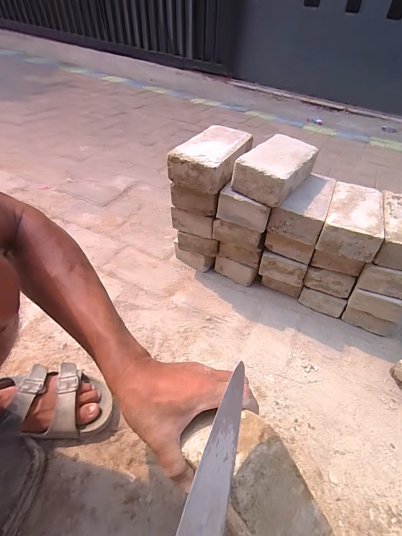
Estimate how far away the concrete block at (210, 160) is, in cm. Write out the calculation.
Edge pixels: (169, 151), (248, 151)
True size ~ 17.0 cm
Size in pixels = 248 - 169 = 79 px
Focal length ~ 270 px
Depth = focal length * true size / size in pixels = 270 * 17.0 / 79 = 58.1 cm
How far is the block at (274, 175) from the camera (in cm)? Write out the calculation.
Edge pixels: (238, 157), (302, 183)
True size ~ 14.2 cm
Size in pixels = sqrt((302 - 238)**2 + (183 - 157)**2) = 69 px
Depth = focal length * true size / size in pixels = 270 * 14.2 / 69 = 55.6 cm
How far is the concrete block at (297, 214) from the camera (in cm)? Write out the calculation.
Edge pixels: (313, 174), (291, 239)
True size ~ 15.1 cm
Size in pixels = sqrt((313 - 291)**2 + (239 - 174)**2) = 69 px
Depth = focal length * true size / size in pixels = 270 * 15.1 / 69 = 59.1 cm
